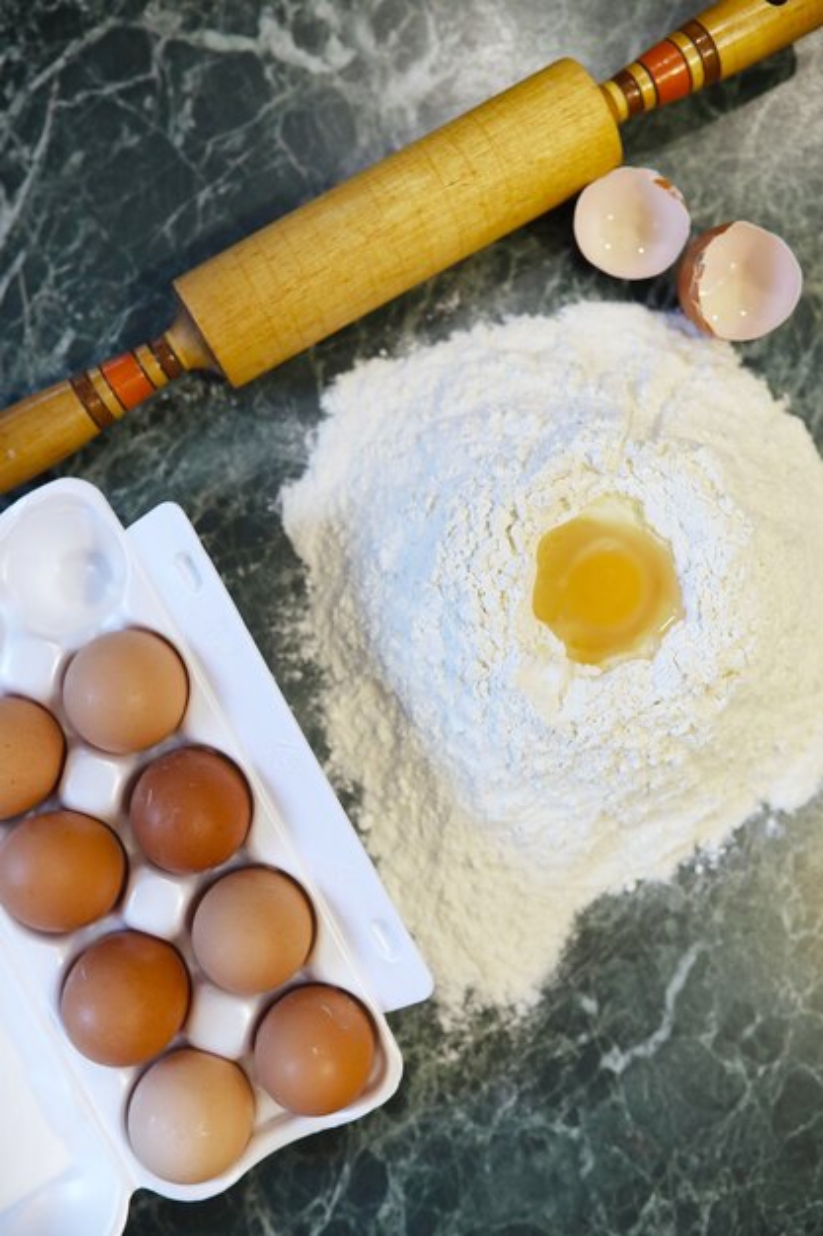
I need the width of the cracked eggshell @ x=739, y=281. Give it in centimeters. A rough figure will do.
Around 4 centimeters across.
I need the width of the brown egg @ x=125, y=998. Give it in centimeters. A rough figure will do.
Around 4 centimeters across.
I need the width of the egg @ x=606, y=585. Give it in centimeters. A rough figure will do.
Around 5 centimeters across.
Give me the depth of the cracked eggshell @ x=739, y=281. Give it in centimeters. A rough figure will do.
Somewhere near 70 centimeters.
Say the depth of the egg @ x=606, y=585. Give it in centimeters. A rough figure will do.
That's 67 centimeters.
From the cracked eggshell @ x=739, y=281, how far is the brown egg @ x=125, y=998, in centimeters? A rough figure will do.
Somewhere around 34 centimeters.
